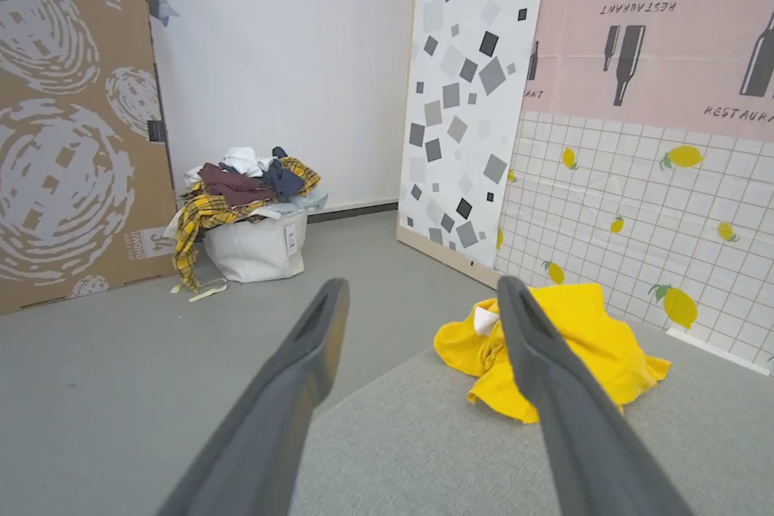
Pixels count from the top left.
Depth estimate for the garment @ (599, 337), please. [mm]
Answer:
375 mm
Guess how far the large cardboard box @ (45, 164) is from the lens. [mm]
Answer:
1004 mm
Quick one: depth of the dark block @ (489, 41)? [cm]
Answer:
117.6 cm
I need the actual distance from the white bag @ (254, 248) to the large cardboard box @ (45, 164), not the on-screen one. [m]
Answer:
0.601 m
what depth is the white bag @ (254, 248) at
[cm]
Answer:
129.4 cm
